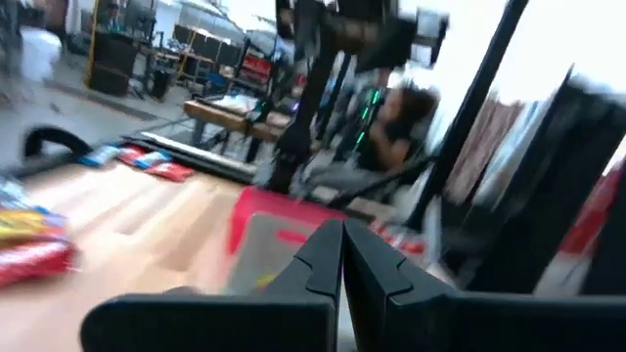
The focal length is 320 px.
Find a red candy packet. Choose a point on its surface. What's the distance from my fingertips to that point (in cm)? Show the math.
Where the fingertips would meet: at (344, 234), depth ≈ 11.0 cm
Red candy packet: at (168, 170), depth ≈ 66.4 cm
Ahead = object depth - fingertip depth = 66.4 - 11.0 = 55.4 cm
Right of the fingertips ≈ -31.8 cm
Down from the fingertips ≈ -3.6 cm
Total distance = √(ahead² + right² + down²) = √(55.4² + (-31.8)² + (-3.6)²) = 64.0 cm
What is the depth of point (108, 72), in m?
4.701
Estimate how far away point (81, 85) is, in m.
4.599
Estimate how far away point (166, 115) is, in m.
4.789
